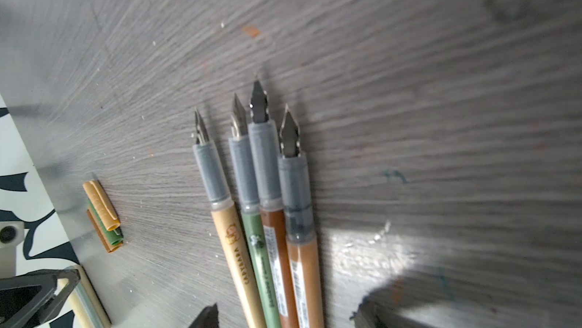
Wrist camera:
Which side of the fingers is the beige pen near (x=224, y=212) on, and how far over? Answer in centimetres. Use signs: + is right.
Answer:
-2.9
For a student exercise: find the displacement, in the gripper frame, from the fingertips to the brown pen near (x=261, y=128). Answer in centimetres. Use signs: + is right and down and forward.
Answer:
[-0.9, -6.3, 2.3]
Advance the TCP 7 centimeters along its approach direction: would it remain short of the beige pen near (x=224, y=212)? (Y/N)
Answer:
N
Looking through the wrist camera, do I go up or down to face the beige pen near (x=224, y=212) head-on?
Answer:
up
